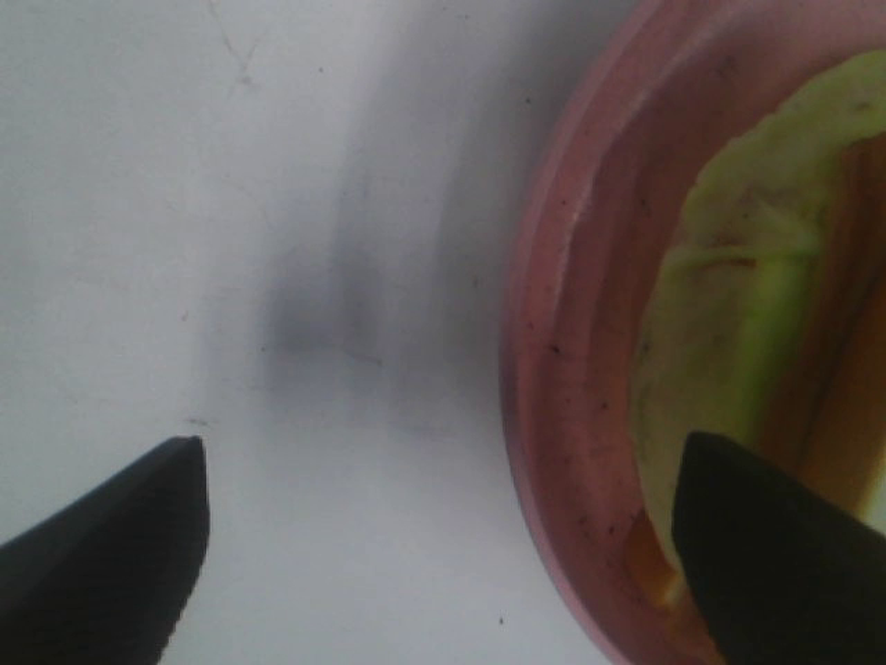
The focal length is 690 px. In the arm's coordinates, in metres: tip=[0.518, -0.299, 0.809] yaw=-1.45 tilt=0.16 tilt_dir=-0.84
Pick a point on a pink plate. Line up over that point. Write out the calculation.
Pink plate: at (694, 69)
Going straight down, the gripper lands at: (411, 372)
Offset right in the picture ≈ 0.064 m
Offset up in the picture ≈ 0.072 m
Picture right, in the arm's axes = (cos(yaw), sin(yaw)) = (cos(-1.45), sin(-1.45)) = (0.121, -0.993)
Picture up, in the arm's axes = (-sin(yaw), cos(yaw)) = (0.993, 0.121)
Move = offset right × picture right + offset up × picture up = 0.064 × (0.121, -0.993) + 0.072 × (0.993, 0.121) = (0.079, -0.055) m
New position = tip + move = (0.518, -0.299) + (0.079, -0.055) = (0.597, -0.354) m
Length of the move = √(0.079² + (-0.055)²) = 0.096 m
Lined up before the move (within 0.02 m)? 0.096 ≥ 0.02, so no
